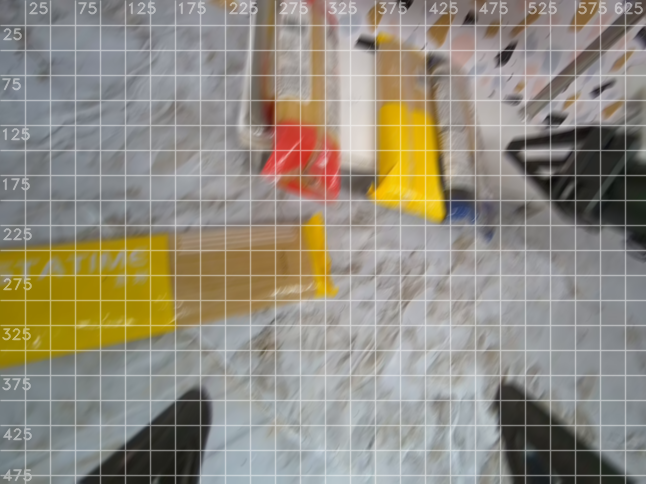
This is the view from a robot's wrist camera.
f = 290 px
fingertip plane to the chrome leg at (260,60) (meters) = 0.211
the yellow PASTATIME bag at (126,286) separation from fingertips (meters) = 0.237
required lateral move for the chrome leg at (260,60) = left
